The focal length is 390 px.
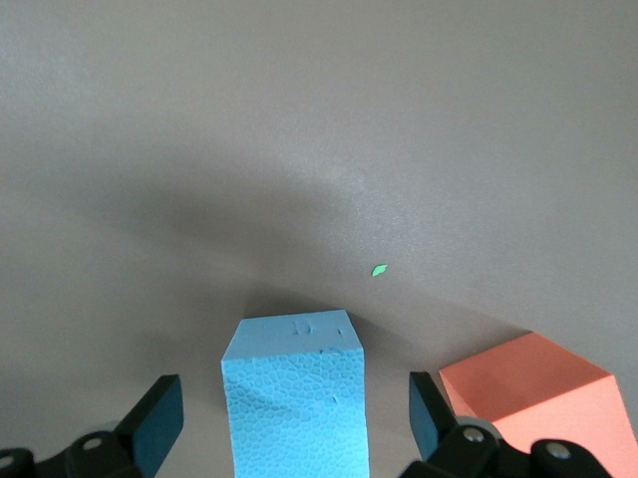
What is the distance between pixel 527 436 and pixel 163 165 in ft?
0.722

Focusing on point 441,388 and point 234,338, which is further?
point 441,388

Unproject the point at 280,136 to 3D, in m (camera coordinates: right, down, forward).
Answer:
(-0.022, -0.056, 0.210)

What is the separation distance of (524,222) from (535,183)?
23 mm

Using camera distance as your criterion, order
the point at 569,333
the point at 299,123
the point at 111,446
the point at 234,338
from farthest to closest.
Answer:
the point at 569,333 > the point at 299,123 > the point at 234,338 > the point at 111,446

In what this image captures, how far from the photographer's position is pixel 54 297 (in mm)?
210

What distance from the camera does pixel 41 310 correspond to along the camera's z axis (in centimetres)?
21.0

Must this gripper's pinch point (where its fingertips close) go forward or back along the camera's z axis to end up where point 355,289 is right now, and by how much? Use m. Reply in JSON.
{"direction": "forward", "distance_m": 0.057}

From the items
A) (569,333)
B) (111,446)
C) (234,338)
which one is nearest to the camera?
(111,446)

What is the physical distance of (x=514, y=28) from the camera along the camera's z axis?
21.2 cm

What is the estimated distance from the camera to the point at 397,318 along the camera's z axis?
8.81 inches

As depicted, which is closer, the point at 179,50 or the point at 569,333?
the point at 179,50

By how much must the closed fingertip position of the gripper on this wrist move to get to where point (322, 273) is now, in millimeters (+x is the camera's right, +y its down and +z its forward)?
(11, -41, 55)

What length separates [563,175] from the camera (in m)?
0.222

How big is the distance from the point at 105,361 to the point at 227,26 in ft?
0.643

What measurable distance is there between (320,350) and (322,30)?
0.165 meters

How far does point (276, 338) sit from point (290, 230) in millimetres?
61

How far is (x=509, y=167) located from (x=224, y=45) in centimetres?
17.2

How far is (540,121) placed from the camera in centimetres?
21.8

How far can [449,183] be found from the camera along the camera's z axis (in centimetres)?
21.8

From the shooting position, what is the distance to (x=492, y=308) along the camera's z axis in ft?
0.743

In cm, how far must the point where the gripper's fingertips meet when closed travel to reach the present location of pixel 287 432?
2.3

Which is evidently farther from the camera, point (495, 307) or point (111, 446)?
point (495, 307)

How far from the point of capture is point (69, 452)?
0.328 ft

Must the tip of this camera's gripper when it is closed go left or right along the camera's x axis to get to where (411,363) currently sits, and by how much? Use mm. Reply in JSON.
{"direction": "right", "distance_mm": 64}

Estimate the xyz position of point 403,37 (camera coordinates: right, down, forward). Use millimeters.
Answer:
(45, -111, 209)

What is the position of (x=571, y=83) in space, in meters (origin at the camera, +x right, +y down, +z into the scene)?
(0.142, -0.090, 0.217)
